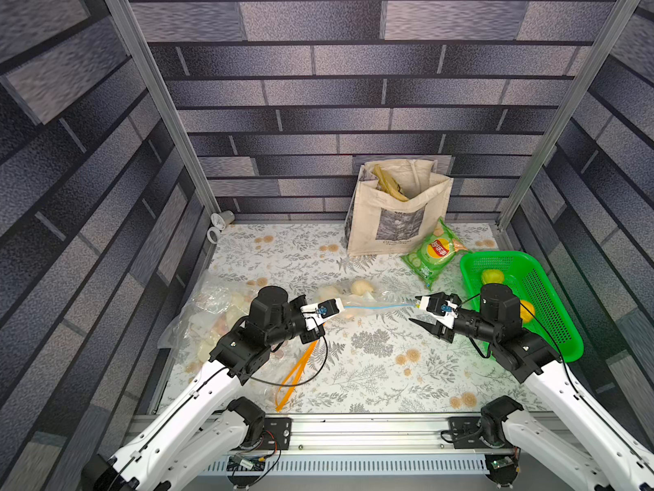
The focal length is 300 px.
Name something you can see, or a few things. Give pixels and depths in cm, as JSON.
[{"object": "yellow snack packet in tote", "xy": [387, 182], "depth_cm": 96.9}, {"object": "green chips bag", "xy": [427, 261], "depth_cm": 101.4}, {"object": "beige canvas tote bag", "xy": [392, 206], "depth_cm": 91.1}]
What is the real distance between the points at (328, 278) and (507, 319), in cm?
63.0
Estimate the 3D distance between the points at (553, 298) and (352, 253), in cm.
66.5
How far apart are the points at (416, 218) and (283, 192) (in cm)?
52.6
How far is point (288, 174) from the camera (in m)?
1.10
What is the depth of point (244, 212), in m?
1.24
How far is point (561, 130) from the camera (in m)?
0.93
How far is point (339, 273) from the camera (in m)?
1.08
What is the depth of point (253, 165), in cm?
106.9
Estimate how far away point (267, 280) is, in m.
1.06
